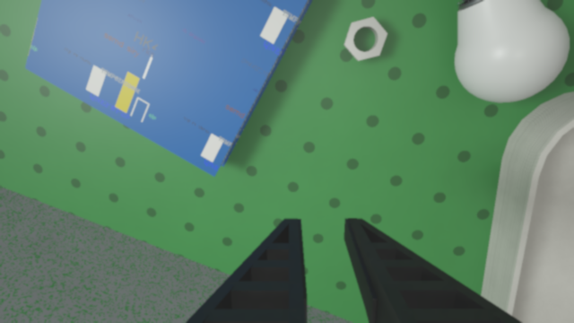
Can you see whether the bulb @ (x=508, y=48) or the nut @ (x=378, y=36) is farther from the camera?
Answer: the nut
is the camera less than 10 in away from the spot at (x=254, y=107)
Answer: yep
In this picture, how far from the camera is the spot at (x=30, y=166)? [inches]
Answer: about 9.1 in
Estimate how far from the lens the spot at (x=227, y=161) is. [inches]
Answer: about 8.3 in
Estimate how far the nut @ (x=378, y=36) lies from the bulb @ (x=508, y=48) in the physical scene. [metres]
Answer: about 0.059 m
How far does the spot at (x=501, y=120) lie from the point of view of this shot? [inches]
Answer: about 7.2 in
